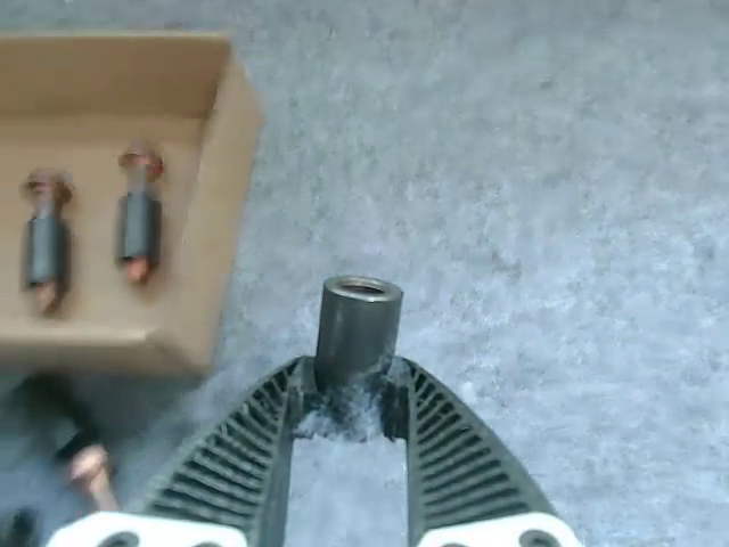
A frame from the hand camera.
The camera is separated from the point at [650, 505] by 0.192 meters.
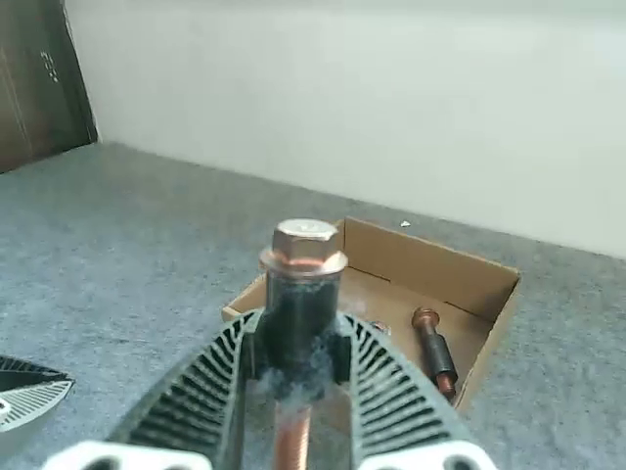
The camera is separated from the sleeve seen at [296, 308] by 0.107 meters.
